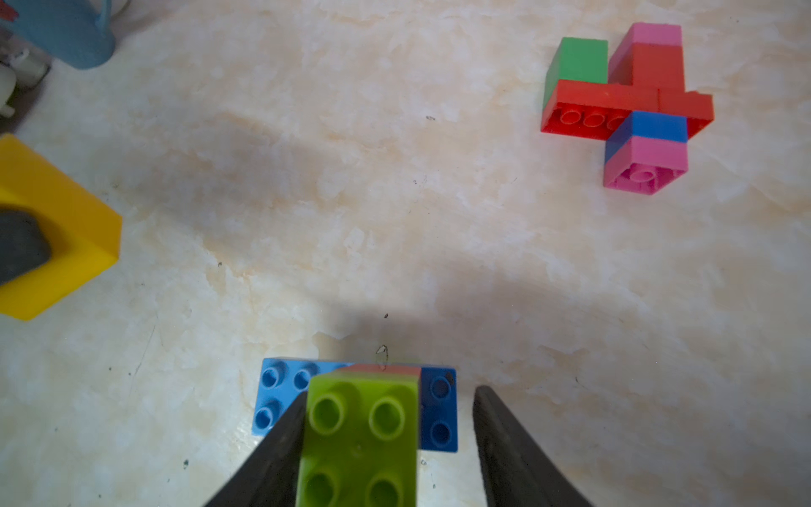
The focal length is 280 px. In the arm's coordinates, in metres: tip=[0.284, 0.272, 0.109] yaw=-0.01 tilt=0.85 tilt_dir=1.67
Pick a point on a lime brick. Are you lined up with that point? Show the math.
Lime brick: at (359, 439)
Spot straight below the gripper: (397, 405)
Error right in the picture: about -0.007 m
Error up in the picture: about -0.005 m
Picture right, in the arm's axes = (cos(yaw), sin(yaw)) = (cos(-0.01), sin(-0.01)) = (1.000, -0.010)
Picture up, in the arm's axes = (-sin(yaw), cos(yaw)) = (0.010, 1.000)
Move = error right * picture right + error up * picture up = -0.007 * (1.000, -0.010) + (-0.005) * (0.010, 1.000) = (-0.007, -0.005) m
Target = tip + move = (0.284, 0.272) + (-0.007, -0.005) = (0.277, 0.267) m
Distance to move = sqrt((-0.007)^2 + (-0.005)^2) = 0.009 m
Lined up (within 0.02 m)? 0.009 < 0.02, so yes
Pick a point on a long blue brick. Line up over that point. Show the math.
Long blue brick: at (281, 394)
Spot straight below the gripper: (397, 405)
Error right in the picture: about -0.055 m
Error up in the picture: about 0.000 m
Picture right, in the arm's axes = (cos(yaw), sin(yaw)) = (cos(-0.01), sin(-0.01)) = (1.000, -0.010)
Picture up, in the arm's axes = (-sin(yaw), cos(yaw)) = (0.010, 1.000)
Move = error right * picture right + error up * picture up = -0.055 * (1.000, -0.010) + 0.000 * (0.010, 1.000) = (-0.055, 0.001) m
Target = tip + move = (0.284, 0.272) + (-0.055, 0.001) = (0.229, 0.273) m
Distance to move = sqrt((-0.055)^2 + 0.001^2) = 0.055 m
Lined up before the move (within 0.02 m)? 0.055 >= 0.02, so no
